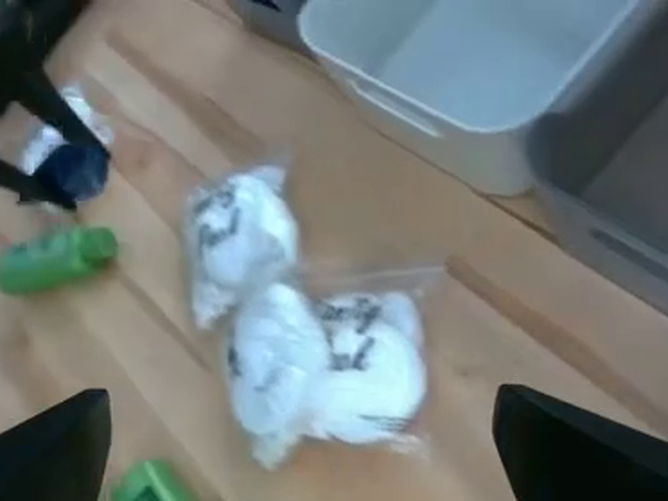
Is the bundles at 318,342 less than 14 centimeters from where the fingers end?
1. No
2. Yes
1
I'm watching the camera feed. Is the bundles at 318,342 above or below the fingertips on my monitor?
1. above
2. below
1
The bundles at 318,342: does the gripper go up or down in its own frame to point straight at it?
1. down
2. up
1
